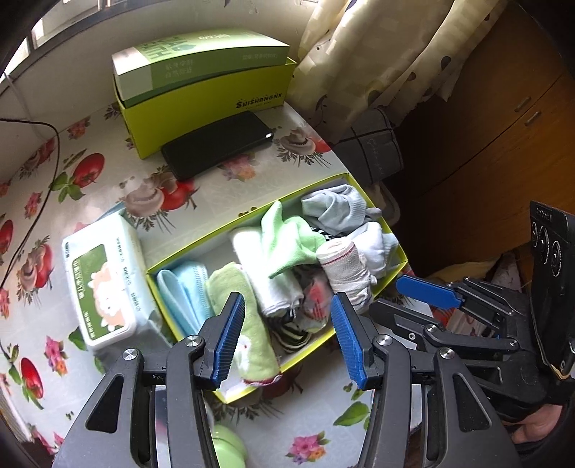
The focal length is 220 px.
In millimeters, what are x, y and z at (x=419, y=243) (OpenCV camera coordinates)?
(658, 11, 945)

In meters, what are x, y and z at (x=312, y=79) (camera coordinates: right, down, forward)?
(0.047, -0.295, 0.323)

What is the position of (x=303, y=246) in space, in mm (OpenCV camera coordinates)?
(18, 5, 224)

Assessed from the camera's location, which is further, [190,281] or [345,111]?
[345,111]

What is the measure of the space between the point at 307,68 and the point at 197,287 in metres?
0.392

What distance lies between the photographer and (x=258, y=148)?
0.311 meters

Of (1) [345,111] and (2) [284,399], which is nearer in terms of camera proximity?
(2) [284,399]

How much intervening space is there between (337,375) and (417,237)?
0.938 meters

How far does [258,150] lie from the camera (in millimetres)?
310

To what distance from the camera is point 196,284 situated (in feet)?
0.667

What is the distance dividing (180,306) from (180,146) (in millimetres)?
219

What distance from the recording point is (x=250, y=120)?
31.4 centimetres

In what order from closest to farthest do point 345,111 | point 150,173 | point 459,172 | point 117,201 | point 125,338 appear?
point 125,338 < point 117,201 < point 150,173 < point 345,111 < point 459,172

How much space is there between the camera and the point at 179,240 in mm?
238

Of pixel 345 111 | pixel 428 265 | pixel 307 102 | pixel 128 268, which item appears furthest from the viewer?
pixel 428 265

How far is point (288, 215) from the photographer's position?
0.278 metres

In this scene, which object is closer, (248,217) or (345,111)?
(248,217)

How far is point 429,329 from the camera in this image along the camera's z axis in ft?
0.332

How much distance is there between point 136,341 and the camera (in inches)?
5.64

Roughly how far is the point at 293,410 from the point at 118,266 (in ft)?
0.790

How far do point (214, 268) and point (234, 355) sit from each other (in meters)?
0.096

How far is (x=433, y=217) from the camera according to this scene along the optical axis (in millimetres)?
823
